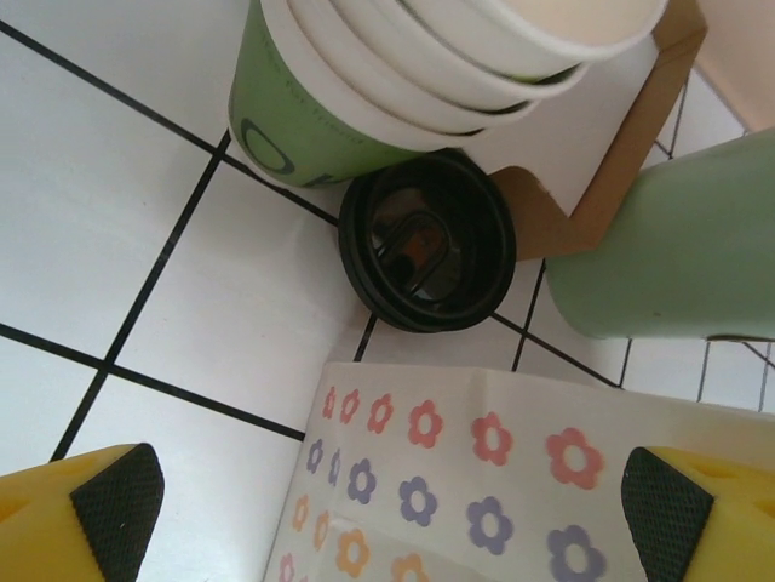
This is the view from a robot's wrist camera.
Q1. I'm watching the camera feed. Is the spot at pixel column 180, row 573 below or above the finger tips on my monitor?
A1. Below

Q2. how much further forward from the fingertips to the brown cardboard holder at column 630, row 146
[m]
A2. Roughly 0.234m

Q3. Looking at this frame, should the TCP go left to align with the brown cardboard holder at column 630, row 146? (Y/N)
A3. N

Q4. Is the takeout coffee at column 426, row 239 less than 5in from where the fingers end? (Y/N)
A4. N

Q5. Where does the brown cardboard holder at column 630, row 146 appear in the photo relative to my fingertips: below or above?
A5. Above

